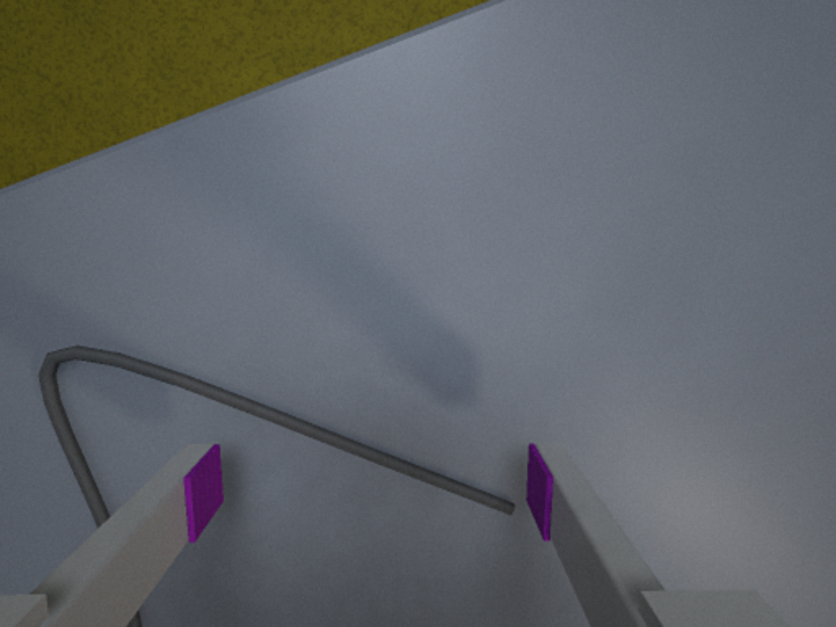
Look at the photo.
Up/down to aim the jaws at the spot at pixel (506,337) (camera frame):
up
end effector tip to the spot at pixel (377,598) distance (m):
0.066
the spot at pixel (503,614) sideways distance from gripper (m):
right: 0.044
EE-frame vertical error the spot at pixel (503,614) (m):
down: 0.071
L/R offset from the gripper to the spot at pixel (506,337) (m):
right: 0.041
